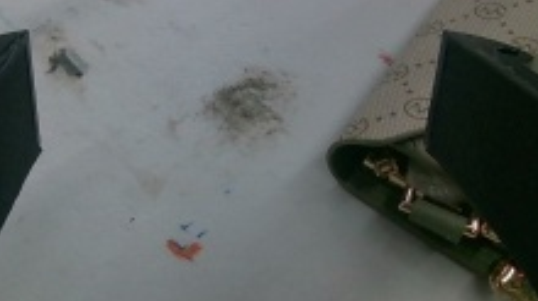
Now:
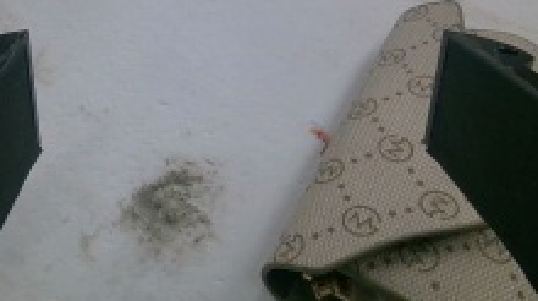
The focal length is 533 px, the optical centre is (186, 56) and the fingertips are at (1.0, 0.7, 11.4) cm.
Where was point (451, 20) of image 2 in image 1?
out of view
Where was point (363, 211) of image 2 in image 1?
[423, 102]
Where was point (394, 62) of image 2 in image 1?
out of view
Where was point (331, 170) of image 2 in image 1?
[396, 73]
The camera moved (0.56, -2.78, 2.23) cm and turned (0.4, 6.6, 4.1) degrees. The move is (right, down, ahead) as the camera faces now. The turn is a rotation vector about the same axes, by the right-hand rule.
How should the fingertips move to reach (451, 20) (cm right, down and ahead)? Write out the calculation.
Match in image 1: out of view, so can't triangulate
Estimated depth ≈ 17.0 cm
Right of the camera = (x − centre x) × depth / focal length = (451 − 186) × 17.0 / 533 = 8.5 cm
Down from the camera = (y − centre y) × depth / focal length = (20 − 56) × 17.0 / 533 = -1.1 cm
Offset = (right, down, depth) − fingertips = (8.5, -1.1, 17.0) − (1.0, 0.7, 11.4) = (7.5, -1.8, 5.6) cm
Between the fingers? no
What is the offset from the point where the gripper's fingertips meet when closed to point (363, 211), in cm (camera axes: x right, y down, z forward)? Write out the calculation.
Match in image 1: (423, 102)
Lens distortion: small
Without the rotation = (423, 102) rotated by (-0.4, -6.6, -4.1) degrees = (356, 89)
Shift in y = 89 − 211 = -122 px
Pixels from centre = 89 − 56 = 33 px
Depth = (focal length × move down − pixels from centre × move ahead) / shift = (533 × (-2.78) − 33 × 2.23) / (-122) = (-1481.74 − 73.59) / (-122) = -1555.33 / (-122) = 12.7 cm
Right of the camera = (x − centre x) × depth / focal length = (363 − 186) × 12.7 / 533 = 4.2 cm
Down from the camera = (y − centre y) × depth / focal length = (211 − 56) × 12.7 / 533 = 3.7 cm
Offset = (right, down, depth) − fingertips = (4.2, 3.7, 12.7) − (1.0, 0.7, 11.4) = (3.2, 3.0, 1.3) cm
Between the fingers? no
